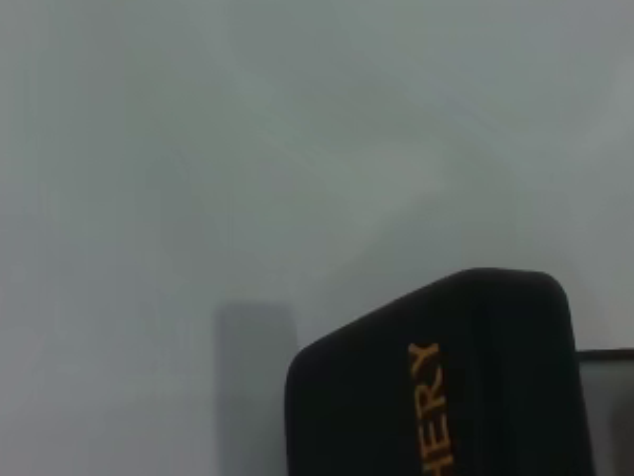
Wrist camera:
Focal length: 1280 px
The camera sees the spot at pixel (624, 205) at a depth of 30.9 centimeters.
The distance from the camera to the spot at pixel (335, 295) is 28.3 centimeters.
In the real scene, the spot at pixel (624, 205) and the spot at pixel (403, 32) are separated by 6.6 centimeters, point to point.
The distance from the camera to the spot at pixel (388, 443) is 21.6 centimeters.
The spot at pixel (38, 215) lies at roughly 27.2 centimeters from the camera.
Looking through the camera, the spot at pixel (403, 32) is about 31.0 centimeters away.
